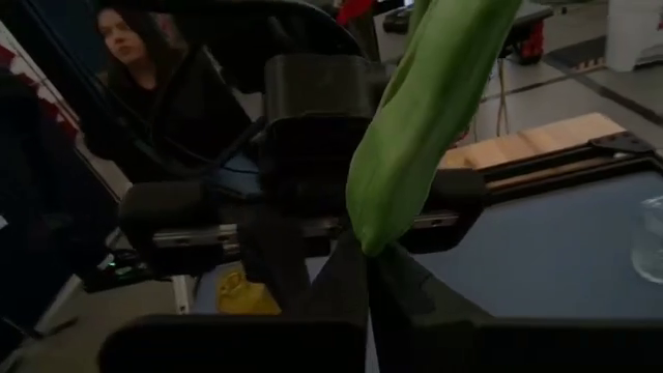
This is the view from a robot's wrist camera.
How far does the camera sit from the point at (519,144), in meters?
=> 0.617 m
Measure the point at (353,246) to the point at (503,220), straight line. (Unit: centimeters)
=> 47.0 cm
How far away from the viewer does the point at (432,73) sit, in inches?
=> 3.1 in
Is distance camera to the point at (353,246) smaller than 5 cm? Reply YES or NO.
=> NO
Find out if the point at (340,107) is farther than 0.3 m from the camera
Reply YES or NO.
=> NO
